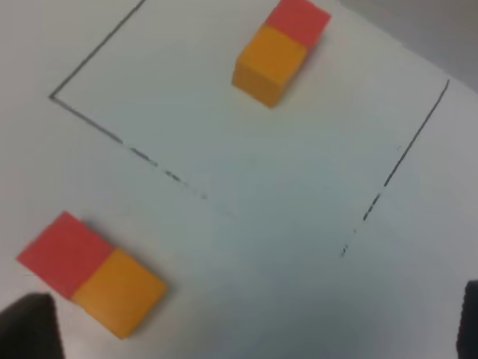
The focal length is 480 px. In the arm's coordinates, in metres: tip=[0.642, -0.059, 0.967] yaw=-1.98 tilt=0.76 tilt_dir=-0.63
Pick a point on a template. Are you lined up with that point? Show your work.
Template: pixel (274, 54)
Going straight down, the gripper lands at: (177, 344)
Offset right in the picture: about 0.064 m
Offset up in the picture: about 0.209 m
Picture right, in the arm's axes = (cos(yaw), sin(yaw)) = (cos(-1.98), sin(-1.98)) = (-0.398, -0.917)
Picture up, in the arm's axes = (-sin(yaw), cos(yaw)) = (0.917, -0.398)
Move = offset right * picture right + offset up * picture up = 0.064 * (-0.398, -0.917) + 0.209 * (0.917, -0.398) = (0.166, -0.142) m
Goal = tip + move = (0.642, -0.059) + (0.166, -0.142) = (0.808, -0.201) m
Distance to move = sqrt(0.166^2 + (-0.142)^2) = 0.218 m
Lined up (within 0.02 m)? 0.218 >= 0.02, so no
